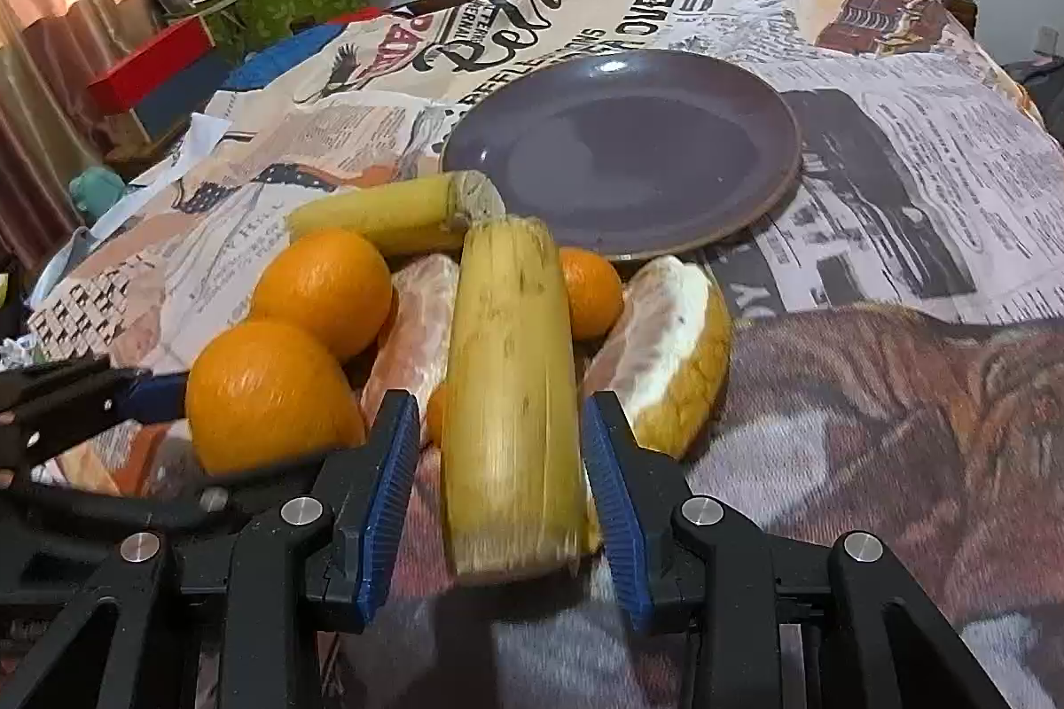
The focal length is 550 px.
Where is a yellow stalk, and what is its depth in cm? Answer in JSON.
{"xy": [508, 389], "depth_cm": 12.9}
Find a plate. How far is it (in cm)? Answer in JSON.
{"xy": [623, 150], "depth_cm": 28.8}
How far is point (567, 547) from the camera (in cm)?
11.2
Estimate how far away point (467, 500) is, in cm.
11.6
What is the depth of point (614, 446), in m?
0.095
